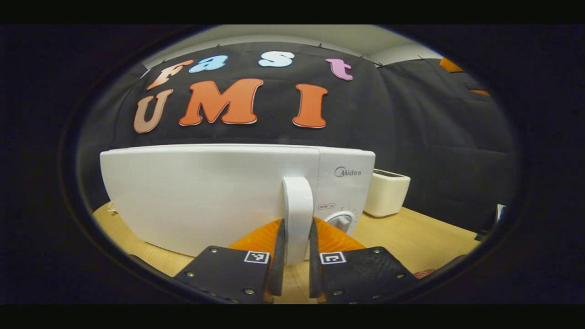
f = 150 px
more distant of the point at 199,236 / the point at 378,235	The point at 378,235
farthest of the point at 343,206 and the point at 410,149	The point at 410,149
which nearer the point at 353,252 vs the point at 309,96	The point at 353,252
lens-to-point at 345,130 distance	73.6 cm
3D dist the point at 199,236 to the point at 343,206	17.8 cm
